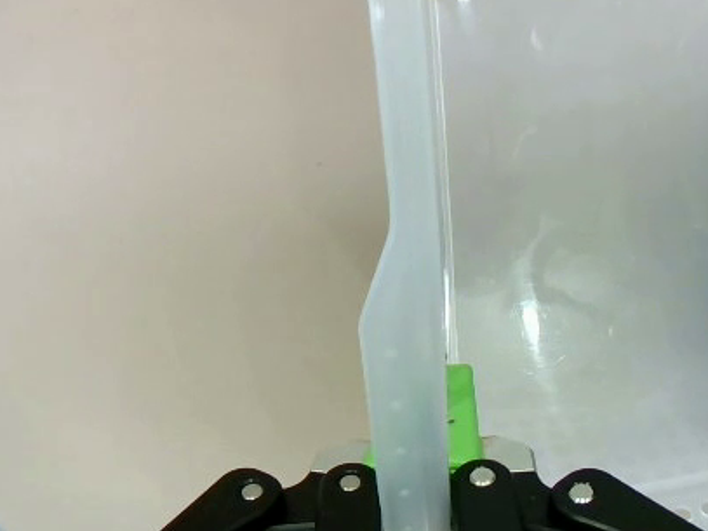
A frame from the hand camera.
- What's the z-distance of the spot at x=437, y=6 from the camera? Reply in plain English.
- The spot at x=437, y=6 lies at roughly 8.1 inches from the camera.
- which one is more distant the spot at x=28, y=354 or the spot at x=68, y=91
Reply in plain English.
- Of the spot at x=28, y=354 and the spot at x=68, y=91, the more distant from the viewpoint is the spot at x=28, y=354.
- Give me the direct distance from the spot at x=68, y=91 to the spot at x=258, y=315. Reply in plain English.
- The estimated distance from the spot at x=258, y=315 to the spot at x=68, y=91 is 5.8 inches.
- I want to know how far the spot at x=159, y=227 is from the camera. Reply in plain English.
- The spot at x=159, y=227 appears at a camera distance of 11.6 inches.
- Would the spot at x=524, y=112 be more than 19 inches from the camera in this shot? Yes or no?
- no
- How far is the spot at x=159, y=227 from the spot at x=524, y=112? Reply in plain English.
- The actual distance between the spot at x=159, y=227 and the spot at x=524, y=112 is close to 7.1 inches.
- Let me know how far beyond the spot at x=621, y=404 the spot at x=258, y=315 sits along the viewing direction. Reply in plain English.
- Measured from the camera, the spot at x=258, y=315 sits behind the spot at x=621, y=404 by 1.9 inches.
